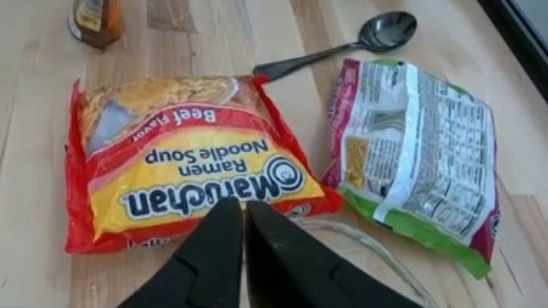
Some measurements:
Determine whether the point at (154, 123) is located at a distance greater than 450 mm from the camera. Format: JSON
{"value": false}
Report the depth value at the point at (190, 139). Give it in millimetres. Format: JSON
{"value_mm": 251}
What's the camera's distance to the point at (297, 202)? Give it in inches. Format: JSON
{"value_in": 10.2}
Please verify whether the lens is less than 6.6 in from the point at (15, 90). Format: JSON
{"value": false}
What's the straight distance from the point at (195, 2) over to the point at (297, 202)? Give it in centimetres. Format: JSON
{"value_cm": 21.8}
